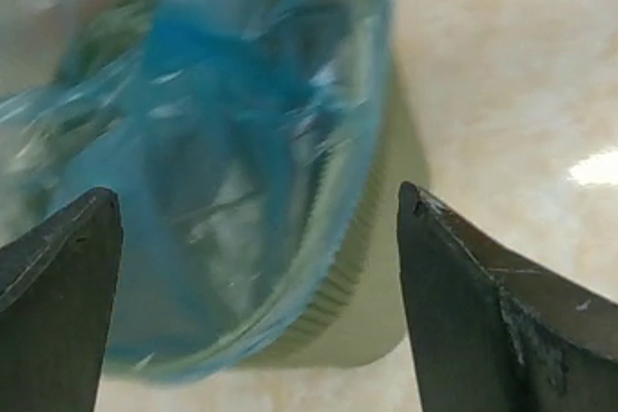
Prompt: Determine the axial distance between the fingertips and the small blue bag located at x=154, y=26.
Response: 0.176 m ahead.

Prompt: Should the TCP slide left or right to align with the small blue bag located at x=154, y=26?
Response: Left for the small blue bag located at x=154, y=26.

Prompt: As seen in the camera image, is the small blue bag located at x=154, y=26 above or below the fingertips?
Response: In the camera image, the small blue bag located at x=154, y=26 is above the fingertips.

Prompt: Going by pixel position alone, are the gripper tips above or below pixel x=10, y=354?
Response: In the photo, the gripper tips are above pixel x=10, y=354.

